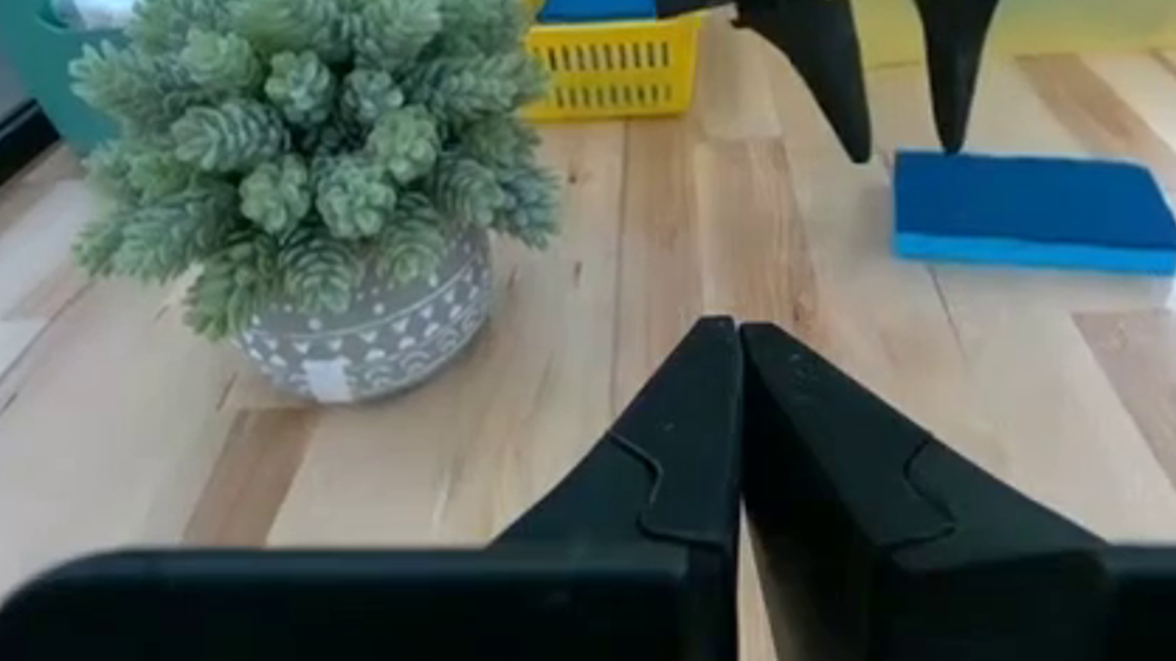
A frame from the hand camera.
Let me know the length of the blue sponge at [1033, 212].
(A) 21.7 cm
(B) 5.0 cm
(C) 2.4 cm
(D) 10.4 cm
(D) 10.4 cm
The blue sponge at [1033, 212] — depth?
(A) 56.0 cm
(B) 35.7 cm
(B) 35.7 cm
